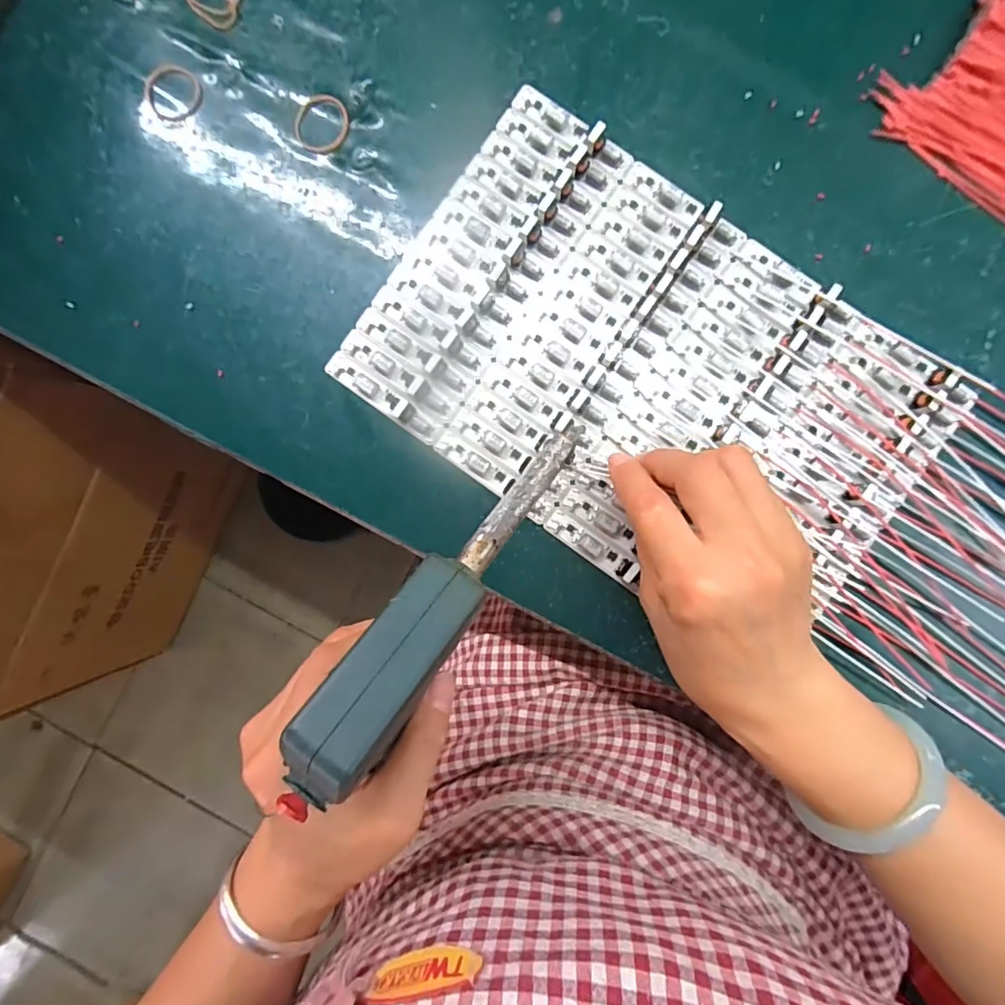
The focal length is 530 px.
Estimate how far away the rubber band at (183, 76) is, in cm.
30.0
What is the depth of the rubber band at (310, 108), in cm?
29.7
